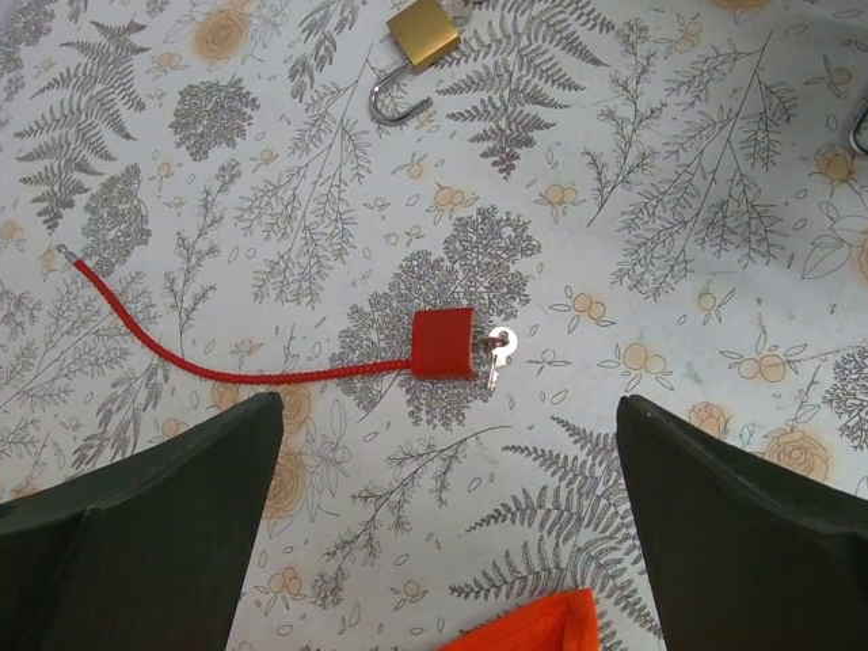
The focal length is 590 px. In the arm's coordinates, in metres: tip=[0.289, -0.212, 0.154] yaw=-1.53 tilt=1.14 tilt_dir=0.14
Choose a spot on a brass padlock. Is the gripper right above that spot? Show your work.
Brass padlock: at (425, 34)
Where the gripper would land: (519, 443)
Gap right in the picture ≈ -0.044 m
Gap up in the picture ≈ 0.229 m
Picture right, in the arm's axes = (cos(yaw), sin(yaw)) = (cos(-1.53), sin(-1.53)) = (0.041, -0.999)
Picture up, in the arm's axes = (-sin(yaw), cos(yaw)) = (0.999, 0.041)
Move = gap right × picture right + gap up × picture up = -0.044 × (0.041, -0.999) + 0.229 × (0.999, 0.041) = (0.227, 0.053) m
Goal = tip + move = (0.289, -0.212) + (0.227, 0.053) = (0.516, -0.159) m
Distance to move = √(0.227² + 0.053²) = 0.233 m
Lined up (within 0.02 m)? 0.233 ≥ 0.02, so no
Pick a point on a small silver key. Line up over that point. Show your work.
Small silver key: at (501, 332)
Where the gripper would land: (519, 443)
Gap right in the picture ≈ -0.007 m
Gap up in the picture ≈ 0.055 m
Picture right, in the arm's axes = (cos(yaw), sin(yaw)) = (cos(-1.53), sin(-1.53)) = (0.041, -0.999)
Picture up, in the arm's axes = (-sin(yaw), cos(yaw)) = (0.999, 0.041)
Move = gap right × picture right + gap up × picture up = -0.007 × (0.041, -0.999) + 0.055 × (0.999, 0.041) = (0.055, 0.009) m
Goal = tip + move = (0.289, -0.212) + (0.055, 0.009) = (0.344, -0.203) m
Distance to move = √(0.055² + 0.009²) = 0.056 m
Already lined up (within 0.02 m)? 0.056 ≥ 0.02, so no
